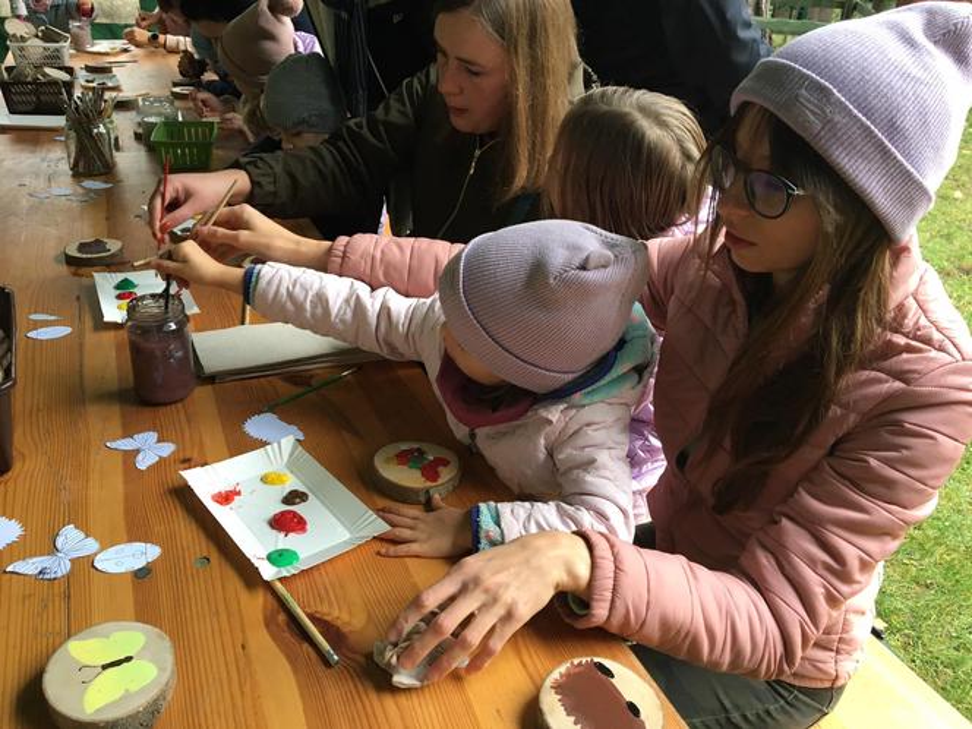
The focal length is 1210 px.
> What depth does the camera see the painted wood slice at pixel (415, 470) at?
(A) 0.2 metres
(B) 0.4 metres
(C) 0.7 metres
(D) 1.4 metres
(D)
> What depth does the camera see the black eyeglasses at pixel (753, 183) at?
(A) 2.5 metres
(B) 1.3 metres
(B)
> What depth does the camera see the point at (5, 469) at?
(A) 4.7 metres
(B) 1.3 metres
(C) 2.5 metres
(B)
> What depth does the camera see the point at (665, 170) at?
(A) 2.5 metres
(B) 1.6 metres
(B)
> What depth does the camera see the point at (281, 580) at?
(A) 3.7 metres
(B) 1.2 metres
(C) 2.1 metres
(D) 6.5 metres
(B)
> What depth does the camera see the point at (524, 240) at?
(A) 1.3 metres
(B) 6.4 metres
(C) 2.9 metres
(A)
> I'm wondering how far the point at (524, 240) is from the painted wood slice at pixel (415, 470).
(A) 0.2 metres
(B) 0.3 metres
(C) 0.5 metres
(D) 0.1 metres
(B)
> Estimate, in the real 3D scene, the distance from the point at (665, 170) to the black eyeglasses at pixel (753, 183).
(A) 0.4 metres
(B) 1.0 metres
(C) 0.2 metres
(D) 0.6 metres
(A)
